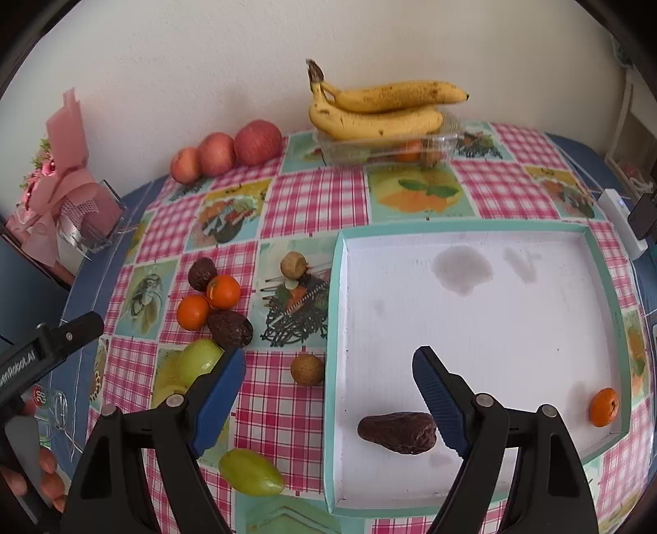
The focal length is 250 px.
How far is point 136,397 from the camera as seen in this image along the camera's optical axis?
215mm

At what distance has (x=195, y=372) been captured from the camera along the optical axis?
186 millimetres

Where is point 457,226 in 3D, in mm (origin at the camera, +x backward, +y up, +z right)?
(-204, 51, 118)

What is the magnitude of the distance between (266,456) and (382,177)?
0.319m

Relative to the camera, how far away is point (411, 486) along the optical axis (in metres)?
0.136

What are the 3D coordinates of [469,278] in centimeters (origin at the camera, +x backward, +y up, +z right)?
(-20.1, 0.4, 12.7)

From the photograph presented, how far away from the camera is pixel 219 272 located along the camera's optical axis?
273 mm

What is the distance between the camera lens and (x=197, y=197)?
1.172ft

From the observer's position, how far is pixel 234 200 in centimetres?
32.4

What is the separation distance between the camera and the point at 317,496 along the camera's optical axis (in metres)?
0.147

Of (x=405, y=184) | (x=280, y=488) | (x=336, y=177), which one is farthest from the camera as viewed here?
(x=336, y=177)

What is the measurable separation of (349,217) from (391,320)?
119 millimetres

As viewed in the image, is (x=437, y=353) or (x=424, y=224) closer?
(x=437, y=353)

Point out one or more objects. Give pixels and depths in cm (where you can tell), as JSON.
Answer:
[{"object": "clear plastic box", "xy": [386, 148]}, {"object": "white tray", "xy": [335, 329], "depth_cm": 18.4}, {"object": "small brown fruit", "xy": [307, 370], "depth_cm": 17.9}, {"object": "orange", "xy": [604, 407]}, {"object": "dark avocado", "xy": [396, 431], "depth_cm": 13.9}]

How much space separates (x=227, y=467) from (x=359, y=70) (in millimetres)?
513

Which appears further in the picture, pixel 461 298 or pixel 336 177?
pixel 336 177

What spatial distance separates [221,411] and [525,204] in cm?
33.7

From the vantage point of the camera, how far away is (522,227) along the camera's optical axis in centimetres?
18.8
